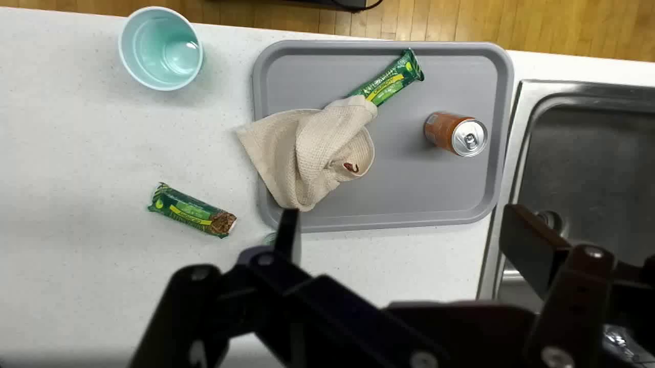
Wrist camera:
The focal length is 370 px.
(1) Taking depth into account, what's the distance between the beige cloth at 317,147 and the grey tray at 429,199? Answer in cm. Number only.
Solution: 24.7
(2) Taking depth into account, what's the distance between the green-wrapped bar at 389,84 and the loose bar at 187,209? Answer in cm. Number only.
Solution: 36.6
(3) Which is the closer of the two, the grey tray at 429,199 or the green-wrapped bar at 389,84?
Solution: green-wrapped bar
(4) Looking at the loose bar at 187,209, how wide is it? Answer in cm. Number only.
Solution: 4.2
(5) From the image, estimate how long the loose bar at 187,209 really is. Answer in cm. Number only.
Solution: 13.0
